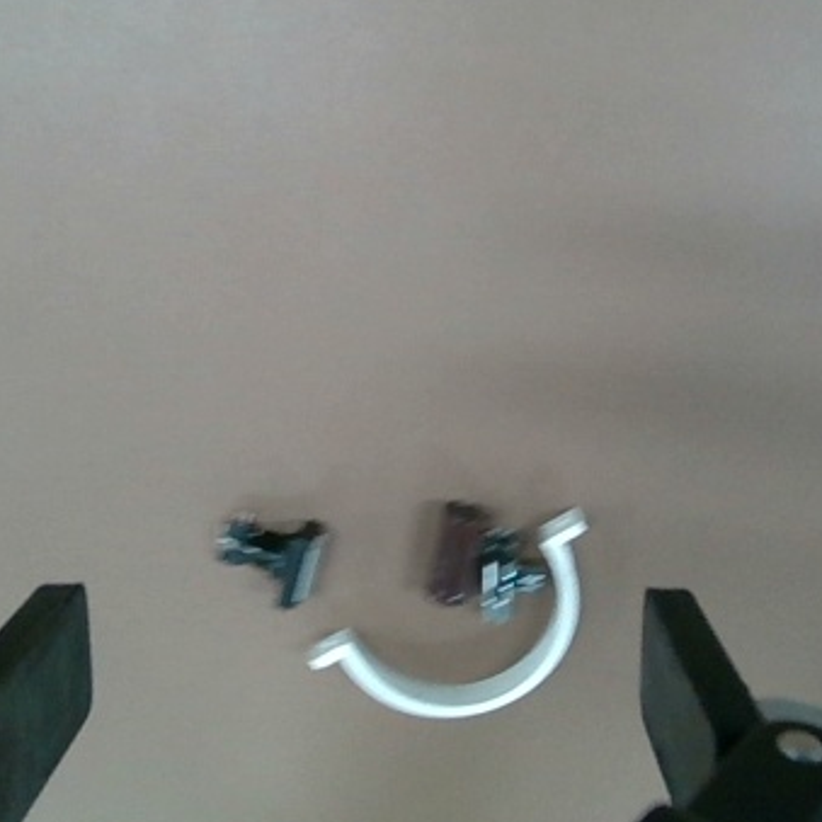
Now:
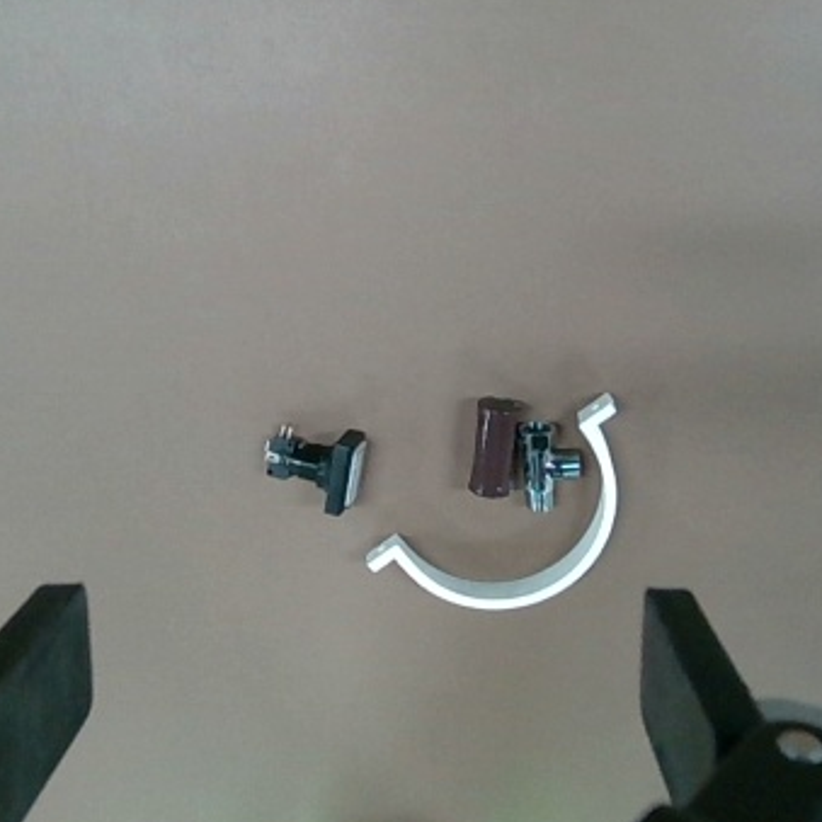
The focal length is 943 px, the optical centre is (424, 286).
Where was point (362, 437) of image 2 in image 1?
[321, 529]
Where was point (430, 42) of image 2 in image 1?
[435, 139]
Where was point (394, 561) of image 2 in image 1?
[341, 660]
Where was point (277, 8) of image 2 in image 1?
[281, 87]
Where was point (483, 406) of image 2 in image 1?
[448, 509]
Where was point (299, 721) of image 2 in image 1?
[224, 810]
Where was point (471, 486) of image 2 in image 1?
[428, 589]
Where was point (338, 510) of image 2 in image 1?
[289, 602]
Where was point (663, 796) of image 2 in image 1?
on the gripper
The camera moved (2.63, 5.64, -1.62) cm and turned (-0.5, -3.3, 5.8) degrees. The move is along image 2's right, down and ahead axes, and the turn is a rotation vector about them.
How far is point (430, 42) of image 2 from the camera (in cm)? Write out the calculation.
Same point in image 1: (435, 139)
Lens distortion: small
With the camera's turn undone = (435, 139) rotated by (0.5, 3.3, -5.8) degrees = (474, 127)
Shift in y = 127 - 42 = 85 px
Pixels from centre = 127 - 286 = -159 px
Depth = (focal length × move down - pixels from centre × move ahead) / shift = (943 × 5.64 - (-159) × (-1.62)) / 85 = (5318.52 - 257.58) / 85 = 5060.94 / 85 = 59.5 cm
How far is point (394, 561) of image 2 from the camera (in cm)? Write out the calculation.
Same point in image 1: (341, 660)
Lens distortion: small
With the camera's turn undone = (341, 660) rotated by (0.5, 3.3, -5.8) degrees = (433, 653)
Shift in y = 653 - 561 = 92 px
Pixels from centre = 653 - 286 = 367 px
Depth = (focal length × move down - pixels from centre × move ahead) / shift = (943 × 5.64 - 367 × (-1.62)) / 92 = (5318.52 - (-594.54)) / 92 = 5913.06 / 92 = 64.3 cm
